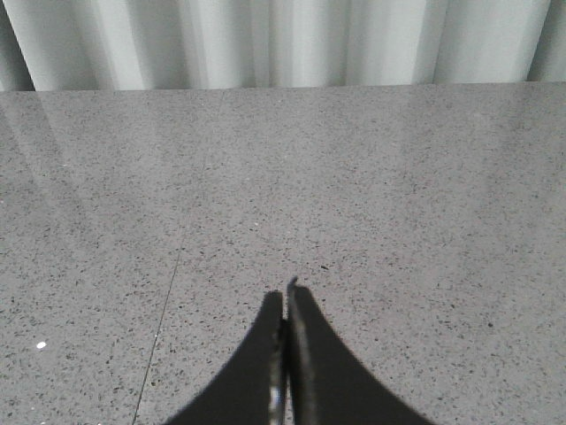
I want to know how far pixel 264,219 is from the camera.
[1] 25 inches [2] 63 inches [3] 40 inches [4] 16 inches
4

I want to know how far pixel 469,321 is from the camera.
[1] 24 inches [2] 12 inches [3] 7 inches
2

I want to know how far pixel 244,367 is from the camera.
[1] 2 inches [2] 3 inches [3] 6 inches [4] 1 inch
2

I want to know how far pixel 136,156 is from the camera.
[1] 9 inches [2] 4 inches [3] 20 inches [4] 43 inches
3

